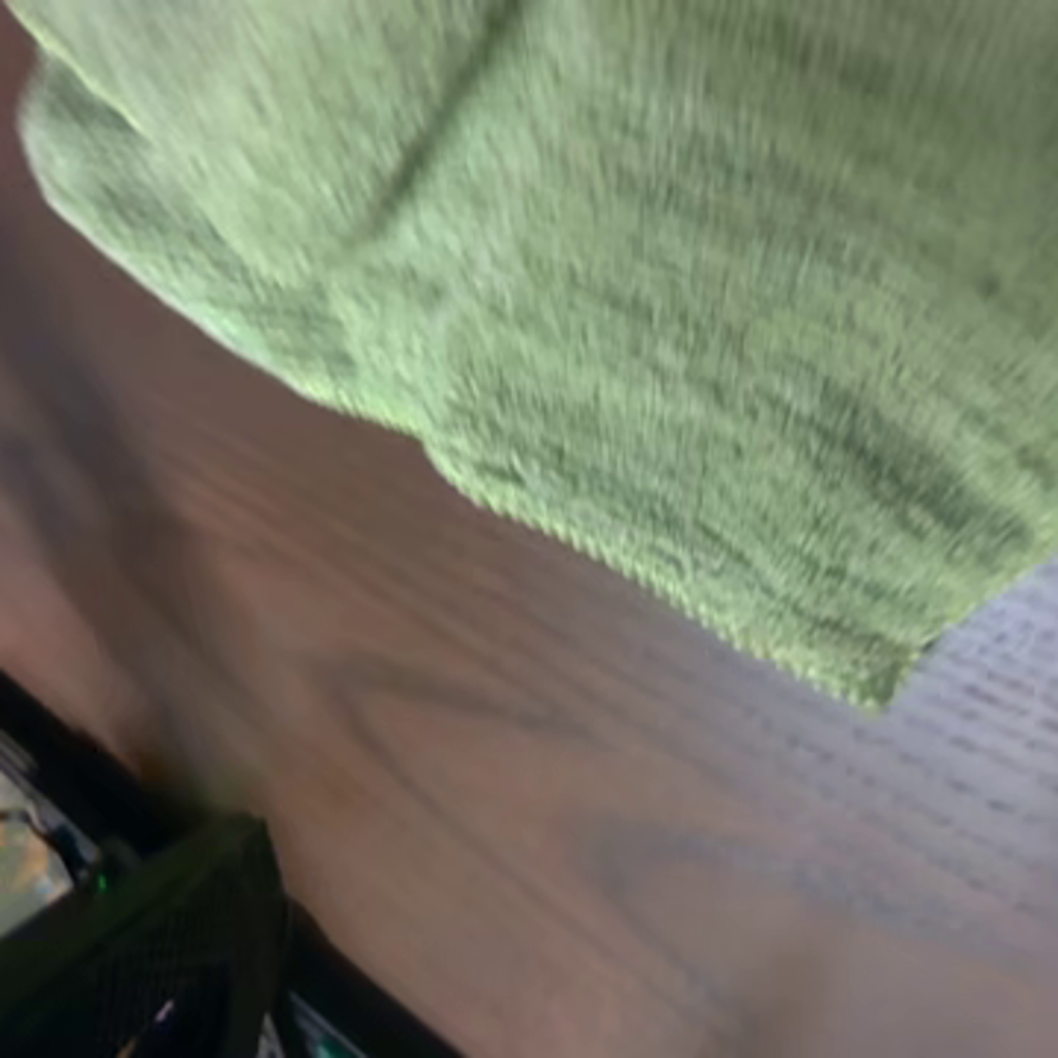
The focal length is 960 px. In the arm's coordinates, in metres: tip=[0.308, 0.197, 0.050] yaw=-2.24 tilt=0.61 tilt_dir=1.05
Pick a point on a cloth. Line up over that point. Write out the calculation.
Cloth: at (786, 277)
Where the gripper would land: (882, 608)
Offset right in the image ≈ -0.018 m
Offset up in the image ≈ 0.045 m
Image right, in the arm's axes = (cos(yaw), sin(yaw)) = (cos(-2.24), sin(-2.24)) = (-0.620, -0.784)
Image up, in the arm's axes = (-sin(yaw), cos(yaw)) = (0.784, -0.620)
Move = offset right · image right + offset up · image up = -0.018 · (-0.620, -0.784) + 0.045 · (0.784, -0.620) = (0.046, -0.014) m
Target = tip + move = (0.308, 0.197) + (0.046, -0.014) = (0.354, 0.183) m
Distance to move = √(0.046² + (-0.014)²) = 0.048 m
Lined up before the move (within 0.02 m)? 0.048 ≥ 0.02, so no
